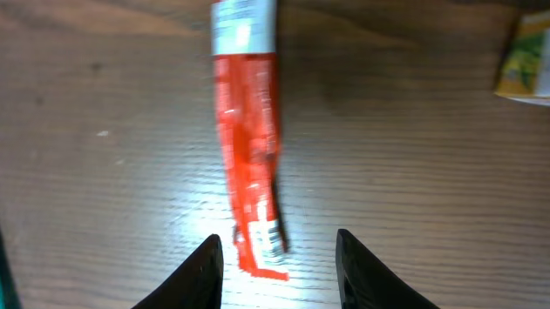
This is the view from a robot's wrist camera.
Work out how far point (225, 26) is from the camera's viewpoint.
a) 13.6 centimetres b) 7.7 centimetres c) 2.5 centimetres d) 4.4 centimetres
a
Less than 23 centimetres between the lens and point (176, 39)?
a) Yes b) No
a
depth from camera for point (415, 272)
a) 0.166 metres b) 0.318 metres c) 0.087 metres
a
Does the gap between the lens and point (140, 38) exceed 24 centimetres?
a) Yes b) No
b
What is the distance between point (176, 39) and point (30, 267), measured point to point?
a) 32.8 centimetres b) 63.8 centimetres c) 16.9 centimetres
c
